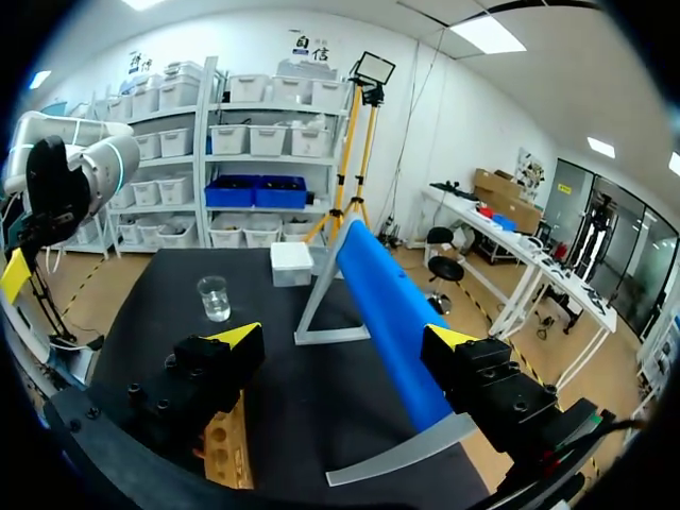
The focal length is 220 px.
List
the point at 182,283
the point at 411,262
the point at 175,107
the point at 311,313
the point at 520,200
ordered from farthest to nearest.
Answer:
the point at 520,200
the point at 411,262
the point at 175,107
the point at 182,283
the point at 311,313

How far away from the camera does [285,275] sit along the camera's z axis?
0.55 metres

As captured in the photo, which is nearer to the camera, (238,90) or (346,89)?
(238,90)

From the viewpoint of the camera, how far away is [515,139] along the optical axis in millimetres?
2690

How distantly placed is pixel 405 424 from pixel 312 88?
6.405ft

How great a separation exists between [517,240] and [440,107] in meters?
1.88

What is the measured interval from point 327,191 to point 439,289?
148.3 centimetres

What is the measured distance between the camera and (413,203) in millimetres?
2739

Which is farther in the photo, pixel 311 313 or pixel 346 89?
pixel 346 89

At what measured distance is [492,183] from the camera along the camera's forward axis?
2.52 metres

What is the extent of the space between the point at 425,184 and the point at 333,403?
2787mm

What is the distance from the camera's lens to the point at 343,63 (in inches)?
67.68

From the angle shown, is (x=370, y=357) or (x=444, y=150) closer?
(x=370, y=357)

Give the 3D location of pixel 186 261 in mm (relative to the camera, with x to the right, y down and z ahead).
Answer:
(-495, 43, 575)

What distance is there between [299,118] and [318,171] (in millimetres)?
611

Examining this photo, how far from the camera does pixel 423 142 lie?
93.50 inches

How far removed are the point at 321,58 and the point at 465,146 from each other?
2.15m

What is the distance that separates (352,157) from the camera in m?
2.21

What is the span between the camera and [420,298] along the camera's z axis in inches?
6.84

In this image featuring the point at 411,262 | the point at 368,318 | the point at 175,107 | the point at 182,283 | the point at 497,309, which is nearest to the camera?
the point at 368,318

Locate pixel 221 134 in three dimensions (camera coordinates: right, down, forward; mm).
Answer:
(-909, -840, 1321)

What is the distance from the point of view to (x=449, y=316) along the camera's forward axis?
5.512ft

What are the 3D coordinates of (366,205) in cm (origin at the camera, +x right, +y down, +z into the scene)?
(24.7, -49.3, 256.3)
